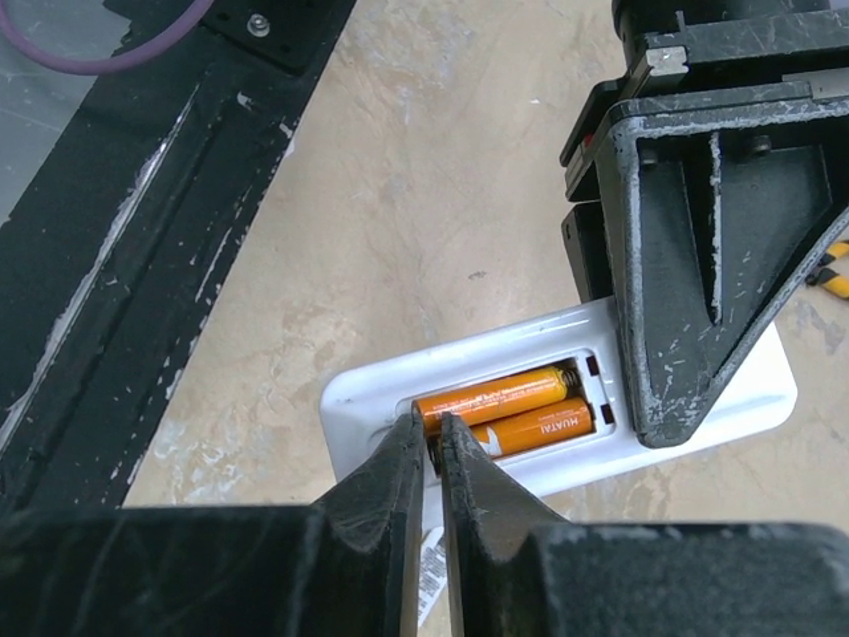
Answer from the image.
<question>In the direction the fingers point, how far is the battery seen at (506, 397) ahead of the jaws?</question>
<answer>~1.0 cm.</answer>
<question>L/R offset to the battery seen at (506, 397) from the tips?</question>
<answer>Right by 2.0 cm.</answer>
